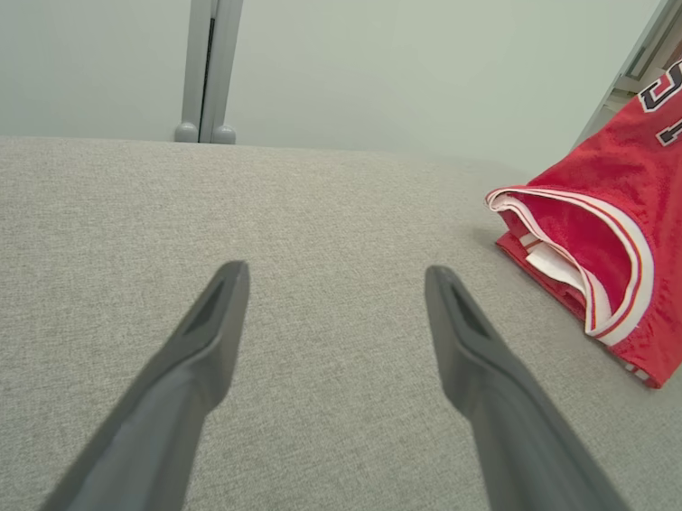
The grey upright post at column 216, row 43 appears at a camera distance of 70 cm.
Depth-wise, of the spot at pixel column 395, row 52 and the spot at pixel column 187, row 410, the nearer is the spot at pixel column 187, row 410.
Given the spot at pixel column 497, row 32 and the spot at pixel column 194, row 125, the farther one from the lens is the spot at pixel column 497, row 32.
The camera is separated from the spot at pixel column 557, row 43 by 102 cm.
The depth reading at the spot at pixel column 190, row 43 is 68 cm.
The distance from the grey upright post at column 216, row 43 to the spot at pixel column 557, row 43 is 79 cm.
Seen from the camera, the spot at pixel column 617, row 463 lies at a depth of 27 cm.
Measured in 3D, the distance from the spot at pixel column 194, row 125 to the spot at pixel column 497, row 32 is 65 cm.
